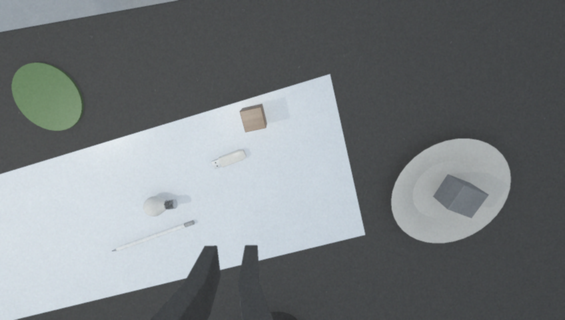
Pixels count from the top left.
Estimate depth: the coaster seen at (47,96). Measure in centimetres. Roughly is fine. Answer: 34 cm.
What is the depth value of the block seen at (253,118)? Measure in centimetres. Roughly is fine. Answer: 33 cm.
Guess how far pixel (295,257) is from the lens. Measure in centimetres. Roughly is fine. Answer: 44 cm.
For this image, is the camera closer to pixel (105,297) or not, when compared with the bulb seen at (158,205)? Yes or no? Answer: No.
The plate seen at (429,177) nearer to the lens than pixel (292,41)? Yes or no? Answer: No.
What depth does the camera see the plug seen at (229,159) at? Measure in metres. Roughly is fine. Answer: 0.37 m.
